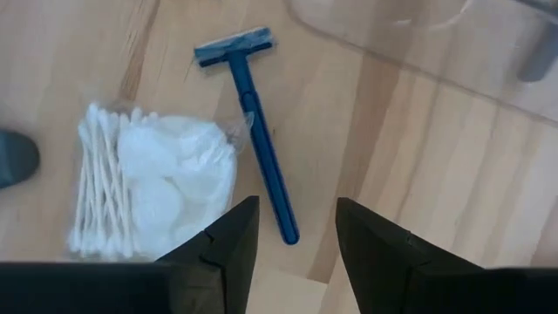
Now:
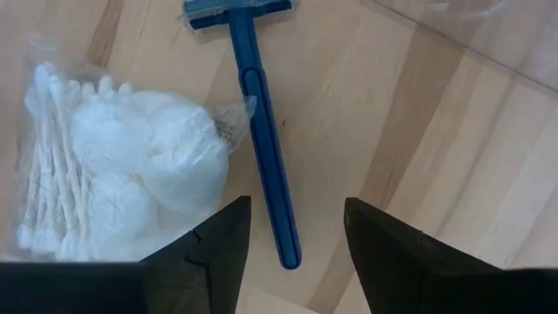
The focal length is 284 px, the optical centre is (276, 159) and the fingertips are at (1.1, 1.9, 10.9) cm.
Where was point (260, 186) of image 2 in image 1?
[261, 178]
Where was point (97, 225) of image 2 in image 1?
[138, 221]
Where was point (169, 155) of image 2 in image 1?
[194, 160]
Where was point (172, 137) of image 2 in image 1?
[195, 146]
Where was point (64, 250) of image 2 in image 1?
[111, 247]
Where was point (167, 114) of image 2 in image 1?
[190, 130]
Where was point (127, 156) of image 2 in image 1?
[162, 164]
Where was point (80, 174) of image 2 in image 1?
[122, 183]
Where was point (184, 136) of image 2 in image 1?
[204, 145]
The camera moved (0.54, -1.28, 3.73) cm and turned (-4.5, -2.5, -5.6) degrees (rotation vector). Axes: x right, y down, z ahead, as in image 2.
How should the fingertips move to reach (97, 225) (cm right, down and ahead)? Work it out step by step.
Match in image 1: (138, 221)
Lens distortion: small
With the camera's turn undone = (138, 221) rotated by (4.5, 2.5, 5.6) degrees = (150, 184)
Shift in x = 150 - 97 = 53 px
Pixels from centre = 150 - 276 = -126 px
Depth = (focal length × move right - pixels from centre × move ahead) / shift = (284 × 0.54 - (-126) × 3.73) / 53 = (153.36 - (-469.98)) / 53 = 623.34 / 53 = 11.8 cm
Right of the camera = (x - centre x) × depth / focal length = (97 - 276) × 11.8 / 284 = -7.4 cm
Down from the camera = (y - centre y) × depth / focal length = (225 - 159) × 11.8 / 284 = 2.7 cm
Offset = (right, down, depth) - fingertips = (-7.4, 2.7, 11.8) - (1.1, 1.9, 10.9) = (-8.5, 0.8, 0.9) cm
Is that point where the fingertips would close? no
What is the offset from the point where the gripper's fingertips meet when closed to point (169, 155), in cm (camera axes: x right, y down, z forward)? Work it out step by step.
Match in image 1: (194, 160)
Lens distortion: small
With the camera's turn undone = (194, 160) rotated by (4.5, 2.5, 5.6) degrees = (208, 130)
Shift in x = 208 - 169 = 39 px
Pixels from centre = 208 - 276 = -68 px
Depth = (focal length × move right - pixels from centre × move ahead) / shift = (284 × 0.54 - (-68) × 3.73) / 39 = (153.36 - (-253.64)) / 39 = 407 / 39 = 10.4 cm
Right of the camera = (x - centre x) × depth / focal length = (169 - 276) × 10.4 / 284 = -3.9 cm
Down from the camera = (y - centre y) × depth / focal length = (155 - 159) × 10.4 / 284 = -0.1 cm
Offset = (right, down, depth) - fingertips = (-3.9, -0.1, 10.4) - (1.1, 1.9, 10.9) = (-5.0, -2.0, -0.5) cm
Is that point where the fingertips would close? no
